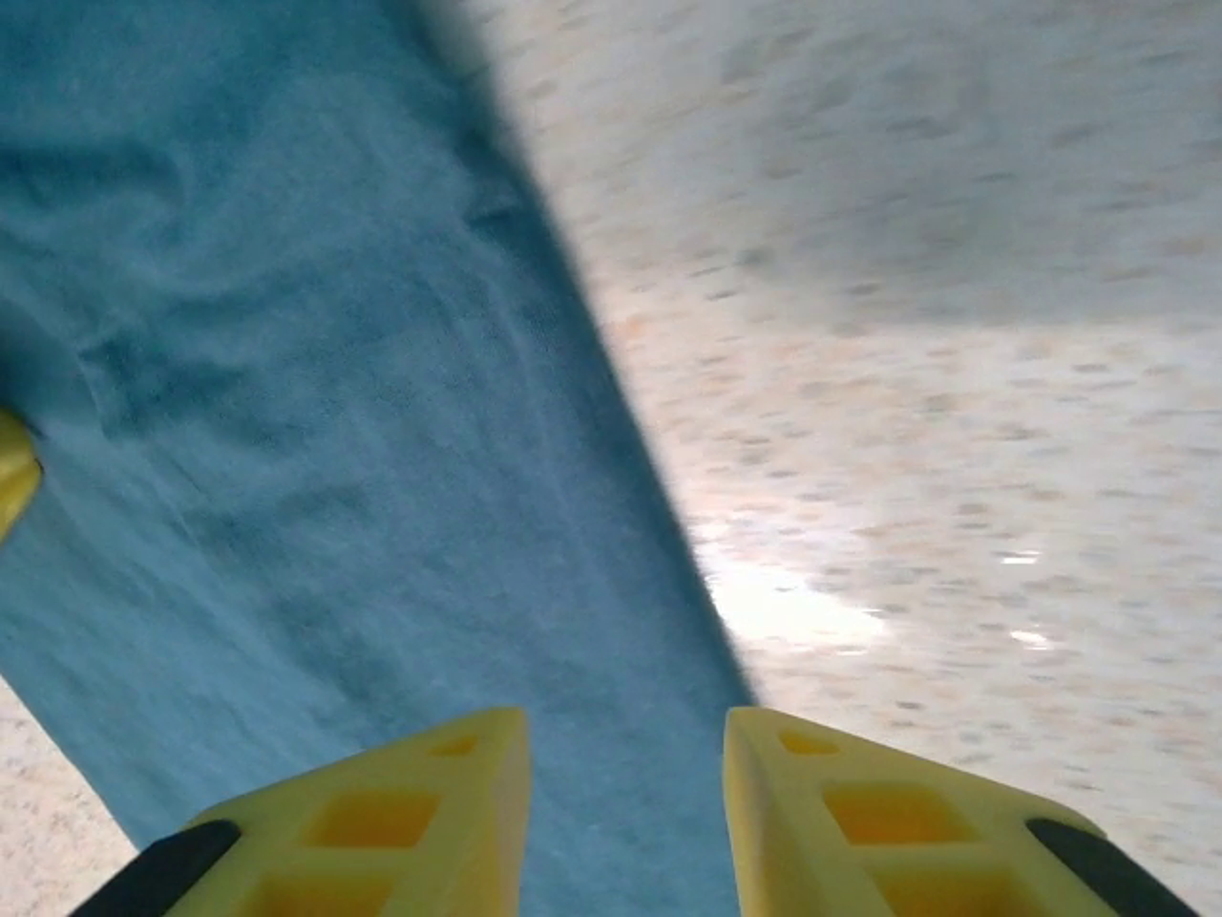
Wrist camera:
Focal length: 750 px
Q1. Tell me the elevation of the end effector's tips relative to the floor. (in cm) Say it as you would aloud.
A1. seven centimetres

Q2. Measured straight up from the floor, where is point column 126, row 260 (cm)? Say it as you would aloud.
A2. zero centimetres

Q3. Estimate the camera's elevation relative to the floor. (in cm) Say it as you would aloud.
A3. fourteen centimetres

